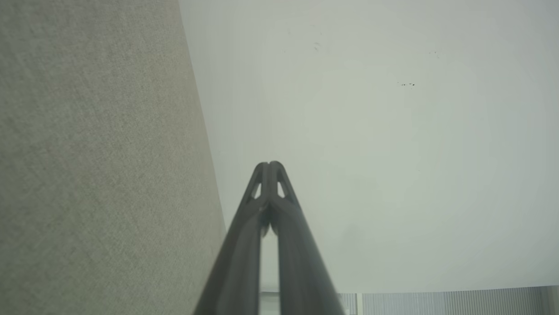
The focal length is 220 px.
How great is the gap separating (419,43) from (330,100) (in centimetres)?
24.0

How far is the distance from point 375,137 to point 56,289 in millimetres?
641

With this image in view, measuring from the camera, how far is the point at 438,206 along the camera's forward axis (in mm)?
697

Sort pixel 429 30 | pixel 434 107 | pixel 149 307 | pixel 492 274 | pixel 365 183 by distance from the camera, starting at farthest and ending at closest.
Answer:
pixel 492 274 → pixel 365 183 → pixel 434 107 → pixel 429 30 → pixel 149 307

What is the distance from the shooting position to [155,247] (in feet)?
0.77

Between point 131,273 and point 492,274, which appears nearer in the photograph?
point 131,273

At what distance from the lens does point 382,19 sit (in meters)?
0.48

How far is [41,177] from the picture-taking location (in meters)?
0.12

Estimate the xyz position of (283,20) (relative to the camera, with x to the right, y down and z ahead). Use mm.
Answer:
(9, -310, 488)

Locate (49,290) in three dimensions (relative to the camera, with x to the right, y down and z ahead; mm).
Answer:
(-145, 84, 129)

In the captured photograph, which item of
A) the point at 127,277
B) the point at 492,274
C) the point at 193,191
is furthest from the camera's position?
the point at 492,274

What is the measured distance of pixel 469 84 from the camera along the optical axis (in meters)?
0.53

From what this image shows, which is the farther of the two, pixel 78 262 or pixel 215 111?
pixel 215 111

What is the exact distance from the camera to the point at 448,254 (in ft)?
2.60

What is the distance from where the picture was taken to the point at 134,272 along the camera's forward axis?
0.20m

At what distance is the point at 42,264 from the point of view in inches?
4.92

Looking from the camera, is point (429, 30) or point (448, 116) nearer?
point (429, 30)

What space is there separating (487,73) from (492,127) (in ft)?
0.50

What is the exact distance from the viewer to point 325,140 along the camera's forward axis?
2.041 feet

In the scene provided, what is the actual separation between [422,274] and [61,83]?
44.40 inches

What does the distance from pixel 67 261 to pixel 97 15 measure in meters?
0.18

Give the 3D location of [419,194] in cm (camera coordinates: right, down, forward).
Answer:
(43.8, 11.7, 68.5)

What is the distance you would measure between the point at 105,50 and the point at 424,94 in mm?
635
